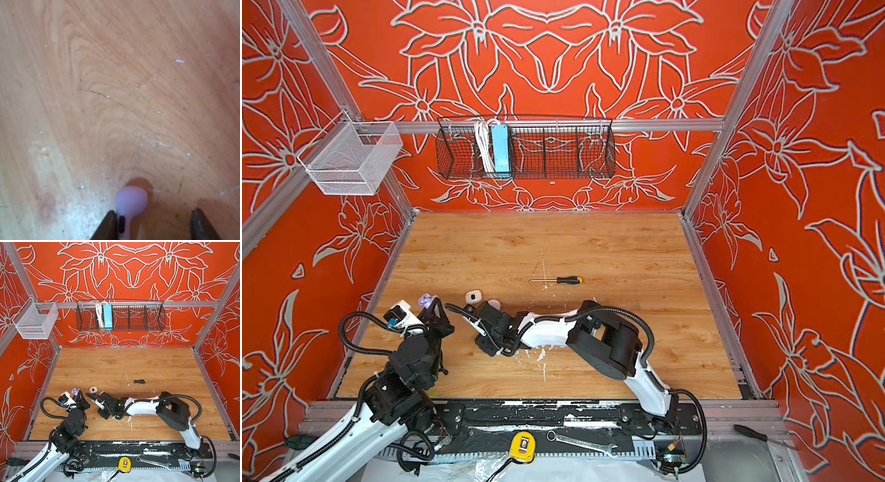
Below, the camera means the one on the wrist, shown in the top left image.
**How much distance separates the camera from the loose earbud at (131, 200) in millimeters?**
About 99 millimetres.

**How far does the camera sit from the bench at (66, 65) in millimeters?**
Estimated at 128 millimetres.

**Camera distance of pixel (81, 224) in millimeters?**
About 110 millimetres from the camera.

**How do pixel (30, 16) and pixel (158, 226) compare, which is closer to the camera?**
Pixel (158, 226), by the look of it.

